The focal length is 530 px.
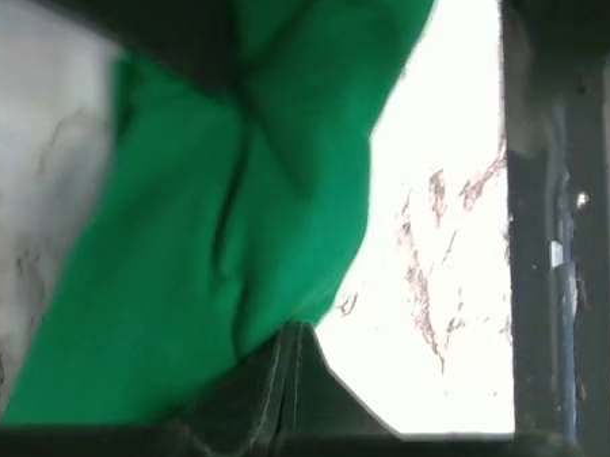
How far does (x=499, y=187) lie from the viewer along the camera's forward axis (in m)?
0.294

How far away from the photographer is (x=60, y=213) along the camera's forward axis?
155 mm

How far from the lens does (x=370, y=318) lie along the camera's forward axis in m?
0.227

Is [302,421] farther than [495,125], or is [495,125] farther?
[495,125]

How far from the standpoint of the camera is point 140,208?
136mm

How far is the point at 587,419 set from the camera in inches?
13.33

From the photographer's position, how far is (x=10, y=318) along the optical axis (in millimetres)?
144

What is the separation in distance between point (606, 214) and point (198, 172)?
335mm

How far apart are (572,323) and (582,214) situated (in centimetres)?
7.2

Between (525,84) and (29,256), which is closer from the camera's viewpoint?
(29,256)

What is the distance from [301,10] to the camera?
14.3cm

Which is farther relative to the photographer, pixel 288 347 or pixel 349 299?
pixel 349 299

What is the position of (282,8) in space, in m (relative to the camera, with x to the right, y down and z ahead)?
(-0.006, -0.058, 0.146)

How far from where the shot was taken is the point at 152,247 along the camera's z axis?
12.6 cm

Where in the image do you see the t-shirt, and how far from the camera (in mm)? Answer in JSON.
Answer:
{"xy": [232, 205], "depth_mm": 128}

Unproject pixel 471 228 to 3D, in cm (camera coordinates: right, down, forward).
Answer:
(8.6, 0.0, 27.5)

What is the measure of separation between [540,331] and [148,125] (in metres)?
0.262

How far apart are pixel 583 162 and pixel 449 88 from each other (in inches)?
5.60
